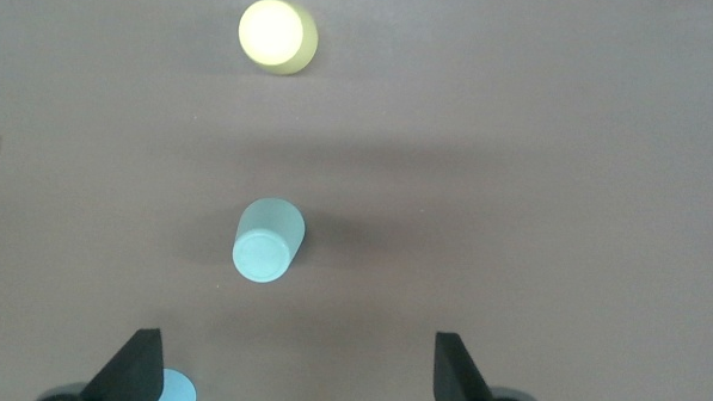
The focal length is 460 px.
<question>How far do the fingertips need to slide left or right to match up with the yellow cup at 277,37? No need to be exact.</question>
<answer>4 cm left.</answer>
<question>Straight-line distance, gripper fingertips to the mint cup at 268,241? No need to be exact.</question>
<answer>29 cm.</answer>
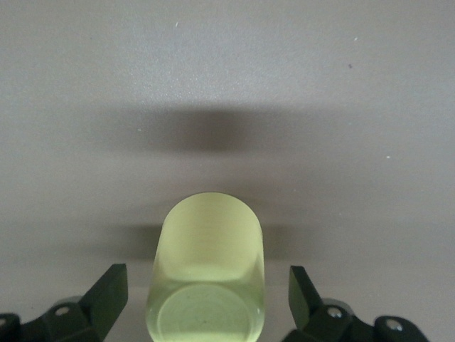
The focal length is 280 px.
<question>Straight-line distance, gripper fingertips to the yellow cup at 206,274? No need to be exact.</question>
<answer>4 cm.</answer>
